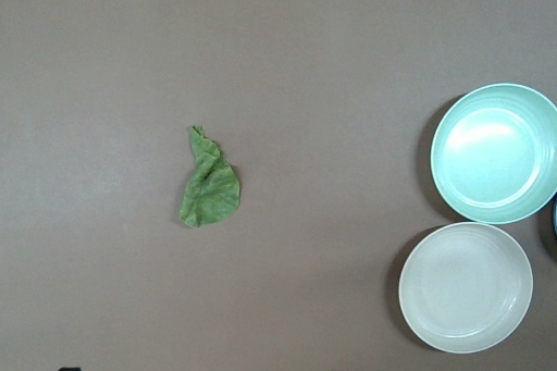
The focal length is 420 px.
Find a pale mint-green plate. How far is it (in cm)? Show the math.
Position in the image: (499, 147)
Endpoints: (500, 84), (500, 223)
Size in pixels = 223 − 84 = 139 px
True size ≈ 19.7 cm
Depth = focal length × true size / size in pixels = 420 × 19.7 / 139 = 59.5 cm
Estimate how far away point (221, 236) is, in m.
0.64
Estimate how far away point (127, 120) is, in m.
0.62
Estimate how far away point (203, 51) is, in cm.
60.6
